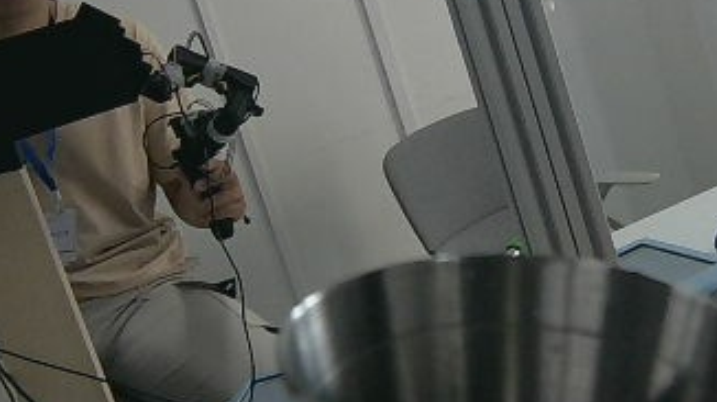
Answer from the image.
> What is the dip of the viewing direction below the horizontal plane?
10 degrees
